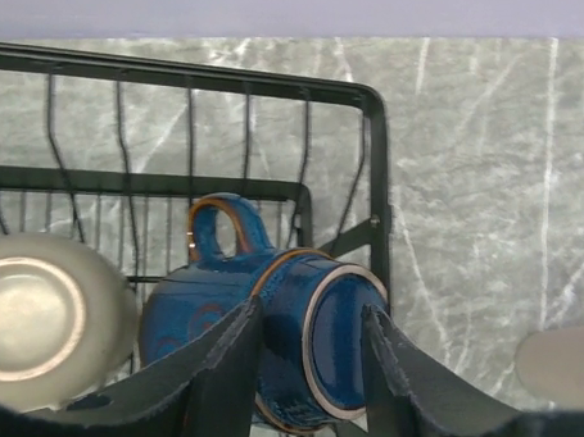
Input: Is the point at x=258, y=235 more remote from the camera than the point at x=68, y=115?
Output: no
Input: How far is it from the point at x=64, y=395 over to the point at x=68, y=115, in meters?
Output: 0.318 meters
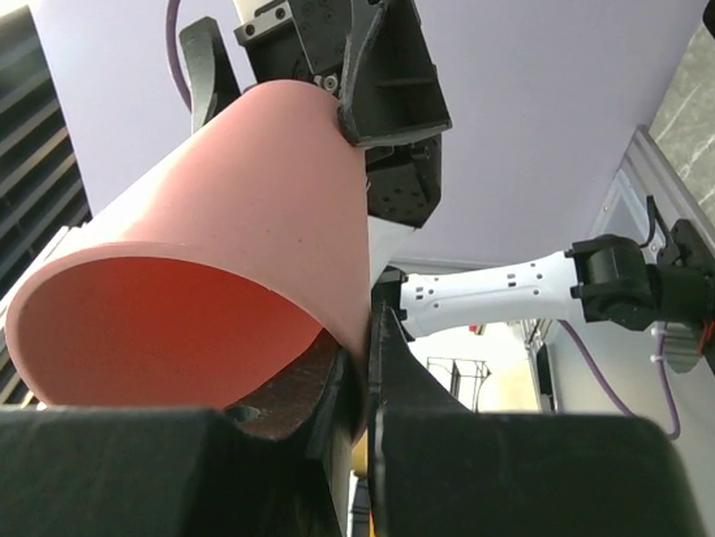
Input: Is the point at x=456, y=267 more remote from the camera than the point at x=474, y=400?
Output: no
Input: How far is it from the point at x=474, y=400 over to the point at x=146, y=250, in meters?
Output: 1.886 meters
